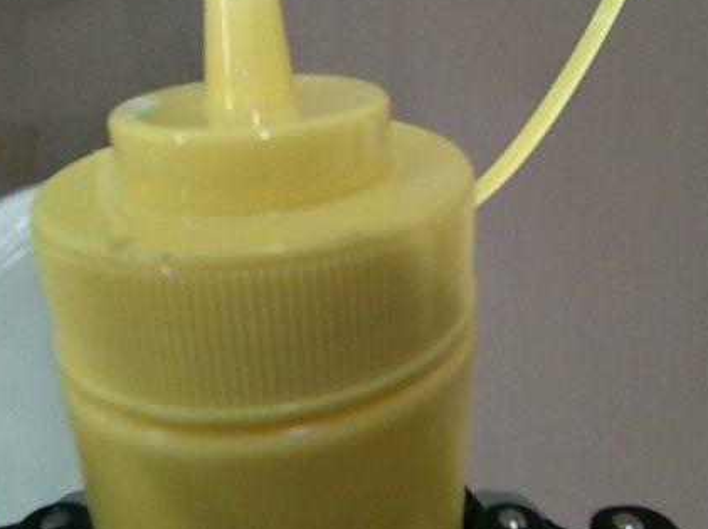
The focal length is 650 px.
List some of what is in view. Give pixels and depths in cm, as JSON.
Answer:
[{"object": "bottle", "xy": [264, 370], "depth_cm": 6.8}]

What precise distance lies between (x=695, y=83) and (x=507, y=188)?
120 mm

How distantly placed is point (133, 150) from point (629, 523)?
91 millimetres

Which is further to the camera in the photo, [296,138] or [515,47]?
[515,47]

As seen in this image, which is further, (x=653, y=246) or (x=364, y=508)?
(x=653, y=246)

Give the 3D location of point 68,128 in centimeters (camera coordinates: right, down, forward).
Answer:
(-13.4, -6.4, 30.2)

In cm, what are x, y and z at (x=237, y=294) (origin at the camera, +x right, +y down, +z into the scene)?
(-1.2, 0.3, 6.6)

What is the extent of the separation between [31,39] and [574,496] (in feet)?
1.15

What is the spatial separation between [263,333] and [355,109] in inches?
6.11

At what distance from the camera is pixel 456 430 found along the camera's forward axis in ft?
0.74

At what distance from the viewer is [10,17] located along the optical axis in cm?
29.6

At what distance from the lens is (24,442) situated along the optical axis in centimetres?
30.2

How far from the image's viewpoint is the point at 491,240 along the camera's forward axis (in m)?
0.33

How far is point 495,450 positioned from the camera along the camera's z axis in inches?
13.17

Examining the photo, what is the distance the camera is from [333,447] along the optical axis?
7.3 cm

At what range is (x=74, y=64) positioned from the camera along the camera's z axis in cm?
30.1

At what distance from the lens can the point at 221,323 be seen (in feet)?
0.22

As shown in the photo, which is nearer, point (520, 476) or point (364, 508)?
point (364, 508)
